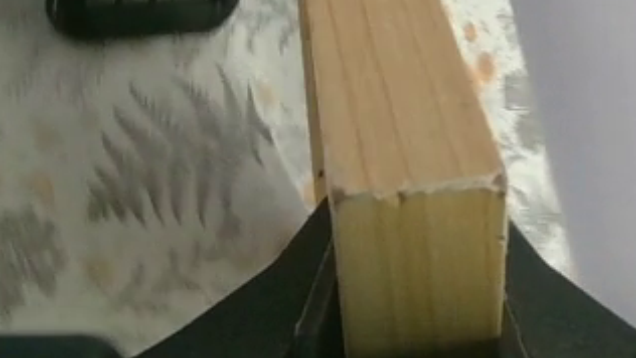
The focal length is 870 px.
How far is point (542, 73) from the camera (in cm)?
97.6
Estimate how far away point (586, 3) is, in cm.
93.6
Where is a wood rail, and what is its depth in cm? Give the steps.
Position in the image: (403, 145)
Endpoints: (309, 104), (470, 81)
Size in the image = √((470 − 309)² + (104 − 81)²) = 163 px
True size ≈ 1.7 cm
Distance = focal length × true size ÷ size in the image = 870 × 1.7 ÷ 163 = 9.1 cm
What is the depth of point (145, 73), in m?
0.557
